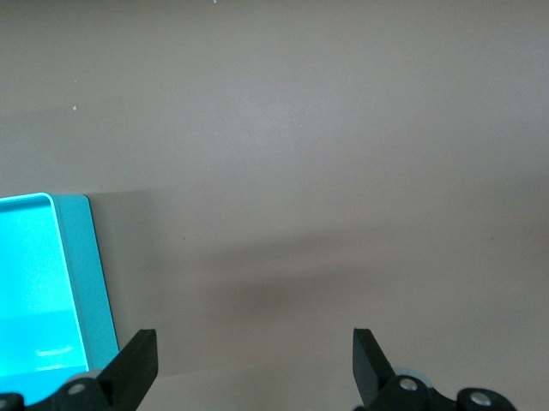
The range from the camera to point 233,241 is 0.562m.
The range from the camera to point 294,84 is 0.530m.
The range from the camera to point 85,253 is 0.516m.
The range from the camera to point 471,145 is 0.543m.
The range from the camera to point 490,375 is 0.595m.
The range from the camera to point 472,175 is 0.549m.
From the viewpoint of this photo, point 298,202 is 0.554m away.
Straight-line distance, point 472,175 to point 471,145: 0.048m.
